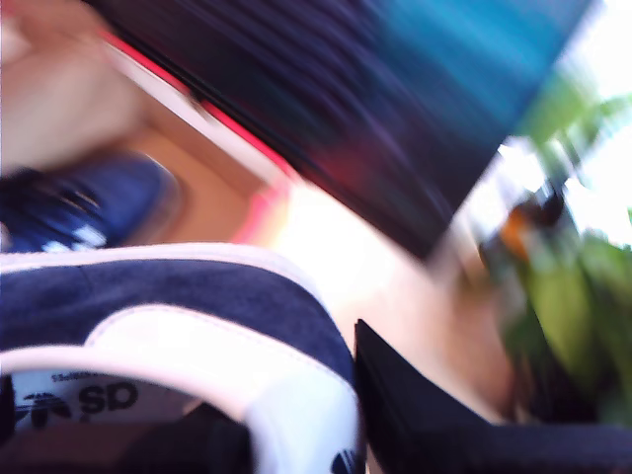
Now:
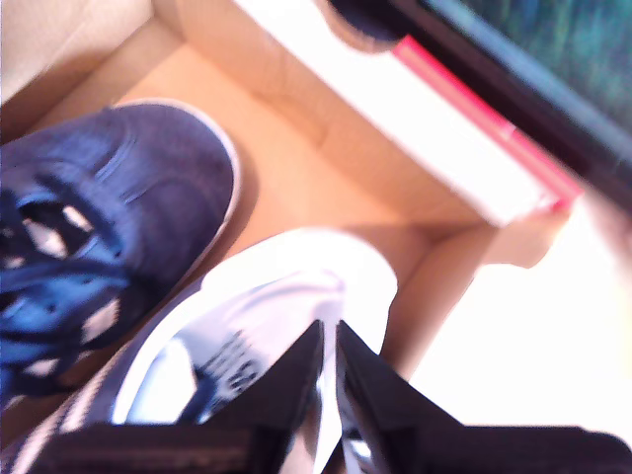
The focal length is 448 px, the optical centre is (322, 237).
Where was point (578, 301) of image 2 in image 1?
[385, 278]
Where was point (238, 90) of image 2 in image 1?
[190, 161]
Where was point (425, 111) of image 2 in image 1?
[242, 154]
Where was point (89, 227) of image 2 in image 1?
[96, 208]
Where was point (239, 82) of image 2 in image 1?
[190, 157]
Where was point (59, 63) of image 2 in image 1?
[99, 147]
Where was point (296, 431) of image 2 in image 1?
on the gripper
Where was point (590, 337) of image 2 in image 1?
[391, 298]
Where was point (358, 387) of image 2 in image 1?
on the gripper
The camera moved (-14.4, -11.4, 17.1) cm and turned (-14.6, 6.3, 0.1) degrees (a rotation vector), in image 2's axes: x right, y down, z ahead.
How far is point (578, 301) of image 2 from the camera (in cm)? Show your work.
Same point in image 1: (385, 278)
Lens distortion: small
Corrected for the turn = (385, 278) rotated by (14.6, -6.3, -0.1) degrees = (335, 163)
Parallax in x = 335 - 578 = -243 px
Pixels from centre = 335 - 322 = 13 px
Depth = (focal length * move right - pixels from centre * move ahead) / parallax = (448 * (-14.4) - 13 * 17.1) / (-243) = (-6451.2 - 222.3) / (-243) = -6673.5 / (-243) = 27.5 cm
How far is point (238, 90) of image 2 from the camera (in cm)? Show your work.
Same point in image 1: (190, 161)
Lens distortion: small
Corrected for the turn = (190, 161) rotated by (14.6, -6.3, -0.1) degrees = (120, 29)
Parallax in x = 120 - 238 = -118 px
Pixels from centre = 120 - 322 = -202 px
Depth = (focal length * move right - pixels from centre * move ahead) / parallax = (448 * (-14.4) - (-202) * 17.1) / (-118) = (-6451.2 - (-3454.2)) / (-118) = -2997 / (-118) = 25.4 cm
